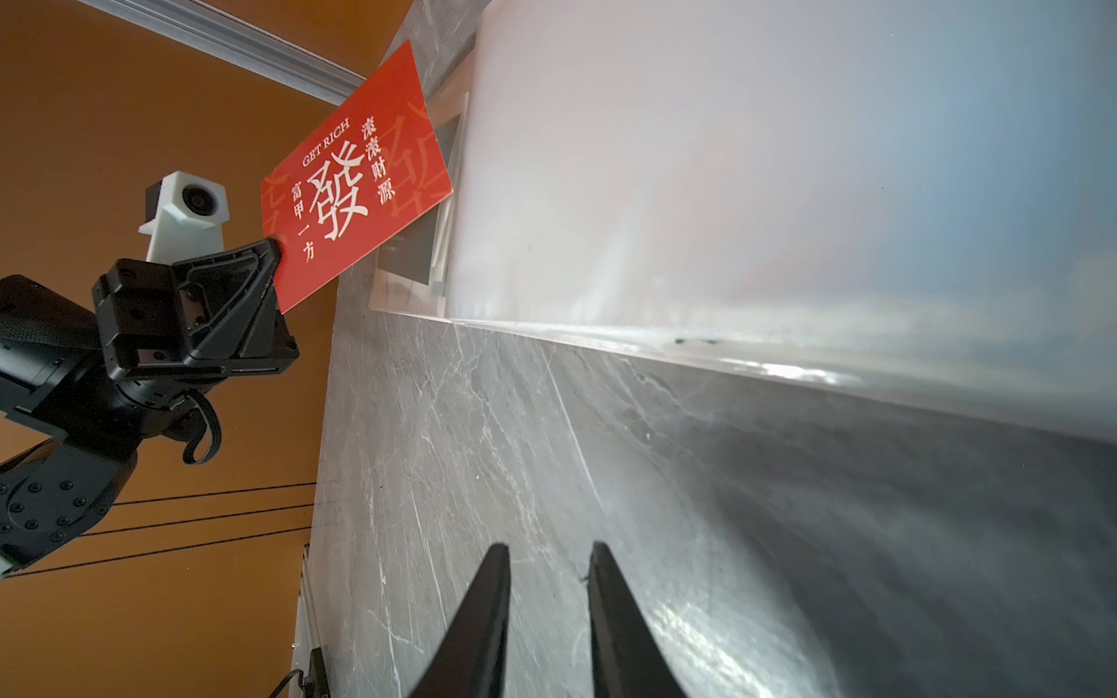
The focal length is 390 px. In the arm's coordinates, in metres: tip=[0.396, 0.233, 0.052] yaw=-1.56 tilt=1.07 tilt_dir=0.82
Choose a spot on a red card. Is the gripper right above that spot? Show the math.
Red card: at (362, 178)
Where the gripper would land: (652, 537)
Gap right in the picture ~ -0.146 m
Gap up in the picture ~ 0.160 m
Picture right, in the arm's axes = (cos(yaw), sin(yaw)) = (cos(-1.56), sin(-1.56)) = (0.011, -1.000)
Picture up, in the arm's axes = (-sin(yaw), cos(yaw)) = (1.000, 0.011)
Move = gap right * picture right + gap up * picture up = -0.146 * (0.011, -1.000) + 0.160 * (1.000, 0.011) = (0.158, 0.148) m
New position = tip + move = (0.396, 0.233) + (0.158, 0.148) = (0.554, 0.381) m
Length of the move = sqrt(0.158**2 + 0.148**2) = 0.216 m
Lined up (within 0.02 m)? 0.216 >= 0.02, so no
